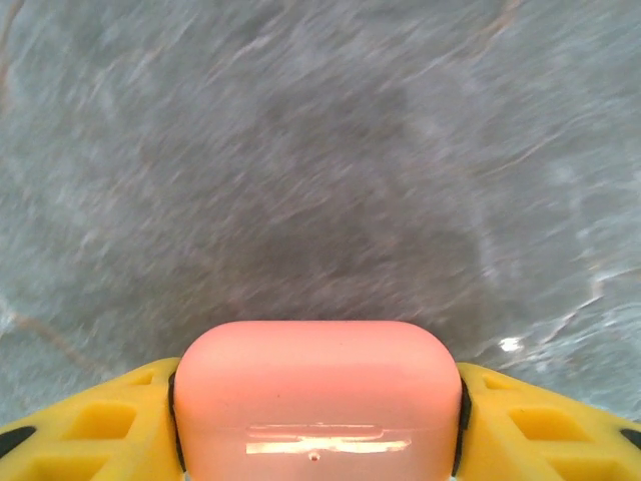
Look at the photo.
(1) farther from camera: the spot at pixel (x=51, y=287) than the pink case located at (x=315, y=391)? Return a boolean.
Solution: True
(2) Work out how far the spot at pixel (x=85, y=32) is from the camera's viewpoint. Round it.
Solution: It's roughly 8 centimeters from the lens.
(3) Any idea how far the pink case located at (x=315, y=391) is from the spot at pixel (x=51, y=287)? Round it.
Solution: They're about 7 centimeters apart.
